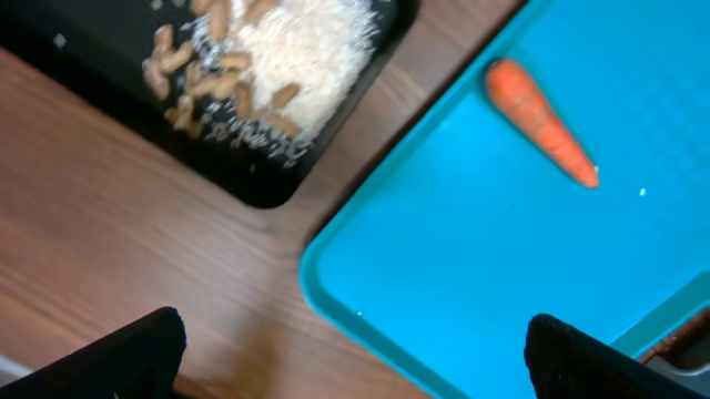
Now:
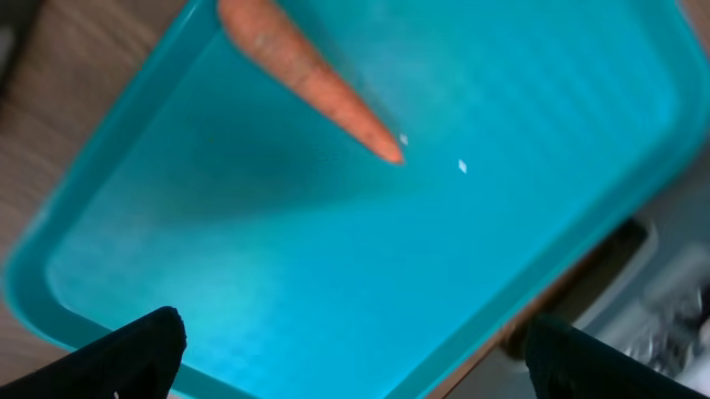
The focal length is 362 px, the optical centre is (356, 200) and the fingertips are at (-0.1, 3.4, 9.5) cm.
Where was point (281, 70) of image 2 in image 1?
[525, 119]
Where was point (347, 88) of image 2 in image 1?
[567, 132]
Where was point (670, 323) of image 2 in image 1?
out of view
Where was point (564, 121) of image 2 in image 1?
out of view
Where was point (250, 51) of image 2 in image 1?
[505, 106]
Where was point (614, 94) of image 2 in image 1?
out of view
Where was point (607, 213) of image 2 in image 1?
out of view
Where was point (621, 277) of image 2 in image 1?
out of view
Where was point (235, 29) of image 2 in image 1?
[501, 91]
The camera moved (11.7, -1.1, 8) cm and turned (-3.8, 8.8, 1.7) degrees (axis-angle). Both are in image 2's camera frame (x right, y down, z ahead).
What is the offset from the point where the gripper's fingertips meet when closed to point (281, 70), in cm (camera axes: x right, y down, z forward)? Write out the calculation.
Same point in image 1: (525, 119)
Lens distortion: small
Without the rotation = (525, 119) rotated by (3.8, -8.8, -1.7) degrees = (461, 95)
Shift in x = 461 - 281 = 180 px
Pixels from centre = 461 - 356 = 105 px
Depth = (focal length × move right - pixels from centre × move ahead) / shift = (362 × 11.7 - 105 × 8) / 180 = (4235.4 - 840) / 180 = 3395.4 / 180 = 18.9 cm
Right of the camera = (x - centre x) × depth / focal length = (281 - 356) × 18.9 / 362 = -3.9 cm
Down from the camera = (y - centre y) × depth / focal length = (70 - 200) × 18.9 / 362 = -6.8 cm
From the fingertips = (right, down, depth) - fingertips = (-3.9, -6.8, 18.9) - (-0.1, 3.4, 9.5) = (-3.8, -10.2, 9.4) cm
Between the fingers? no
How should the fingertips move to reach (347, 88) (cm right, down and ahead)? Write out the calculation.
Same point in image 1: (567, 132)
Lens distortion: small
Without the rotation = (567, 132) rotated by (3.8, -8.8, -1.7) degrees = (498, 108)
Shift in x = 498 - 347 = 151 px
Pixels from centre = 498 - 356 = 142 px
Depth = (focal length × move right - pixels from centre × move ahead) / shift = (362 × 11.7 - 142 × 8) / 151 = (4235.4 - 1136) / 151 = 3099.4 / 151 = 20.5 cm
Right of the camera = (x - centre x) × depth / focal length = (347 - 356) × 20.5 / 362 = -0.5 cm
Down from the camera = (y - centre y) × depth / focal length = (88 - 200) × 20.5 / 362 = -6.3 cm
From the fingertips = (right, down, depth) - fingertips = (-0.5, -6.3, 20.5) - (-0.1, 3.4, 9.5) = (-0.4, -9.7, 11.0) cm
Between the fingers? no
